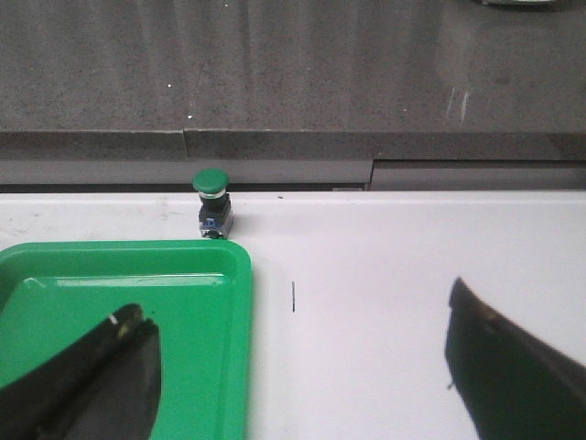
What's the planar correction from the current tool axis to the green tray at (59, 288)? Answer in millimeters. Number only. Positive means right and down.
(-238, 165)
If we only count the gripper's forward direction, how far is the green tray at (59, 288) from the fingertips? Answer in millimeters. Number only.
304
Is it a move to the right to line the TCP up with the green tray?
No
